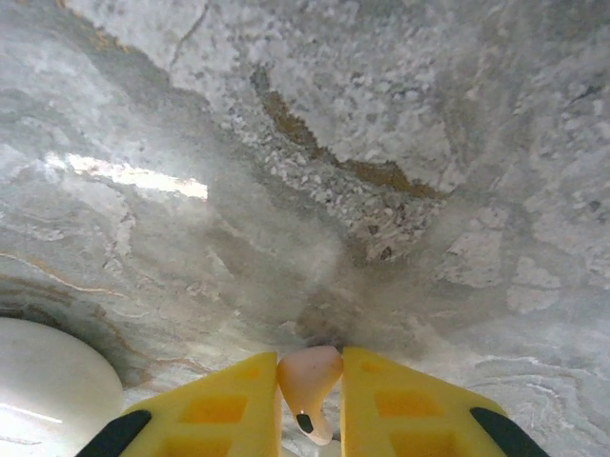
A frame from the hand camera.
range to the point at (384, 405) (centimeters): 7
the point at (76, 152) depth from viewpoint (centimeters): 7
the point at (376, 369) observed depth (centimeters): 8
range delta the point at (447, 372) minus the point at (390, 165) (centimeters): 3
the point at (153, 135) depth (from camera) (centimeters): 6
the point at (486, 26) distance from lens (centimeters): 5
